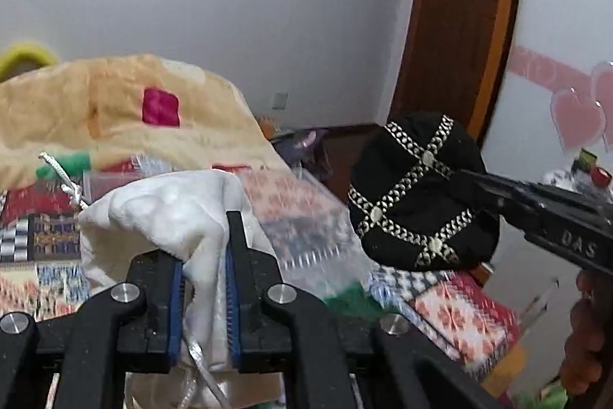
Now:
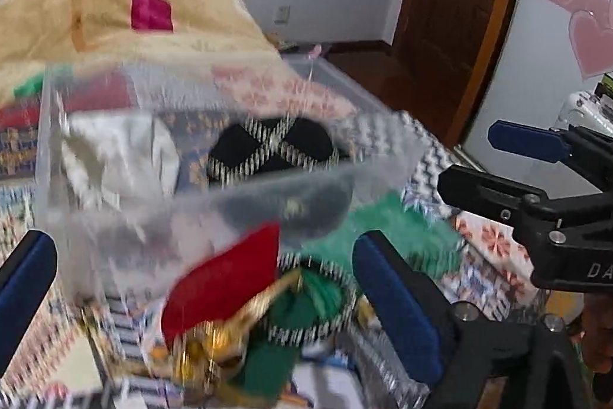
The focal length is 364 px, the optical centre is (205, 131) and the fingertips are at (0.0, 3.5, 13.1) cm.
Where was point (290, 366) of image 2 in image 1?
[269, 408]
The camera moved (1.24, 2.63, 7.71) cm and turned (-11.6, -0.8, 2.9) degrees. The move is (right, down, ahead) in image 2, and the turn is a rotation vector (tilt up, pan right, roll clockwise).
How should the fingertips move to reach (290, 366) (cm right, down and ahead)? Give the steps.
In image 1: (269, 408)
Lens distortion: too large to triangulate
Depth by eye ≈ 14.2 cm
Right of the camera ≈ 4.0 cm
Down from the camera ≈ 11.0 cm
Offset = (right, down, depth) - fingertips = (4.0, 11.0, 14.2) - (0.0, 3.5, 13.1) = (4.0, 7.5, 1.1) cm
Would the fingertips close on that exact spot? no
